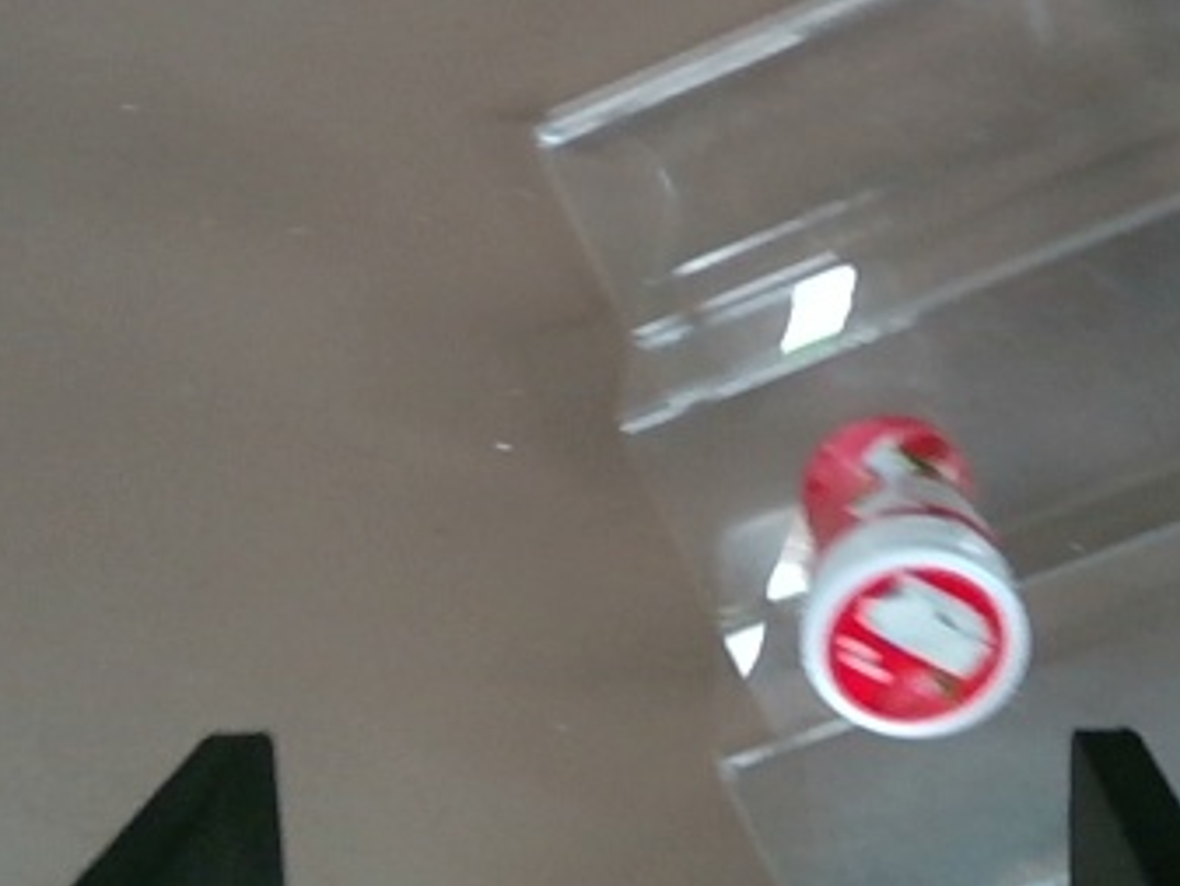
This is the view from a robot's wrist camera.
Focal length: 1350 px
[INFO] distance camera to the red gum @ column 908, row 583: 32.4 centimetres
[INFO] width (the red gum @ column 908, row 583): 5.0 centimetres
